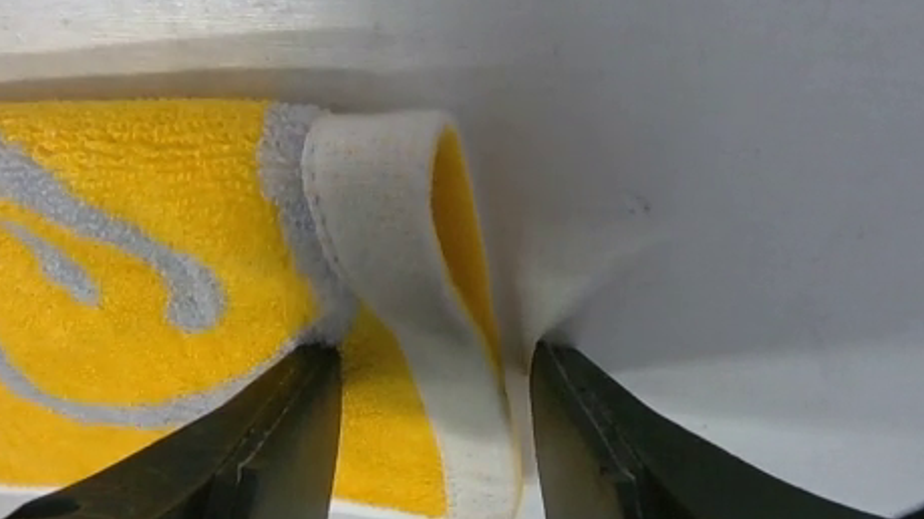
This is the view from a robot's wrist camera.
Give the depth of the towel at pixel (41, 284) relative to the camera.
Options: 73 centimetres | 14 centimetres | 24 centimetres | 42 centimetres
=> 14 centimetres
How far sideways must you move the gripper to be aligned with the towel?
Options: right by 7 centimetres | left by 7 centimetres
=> left by 7 centimetres
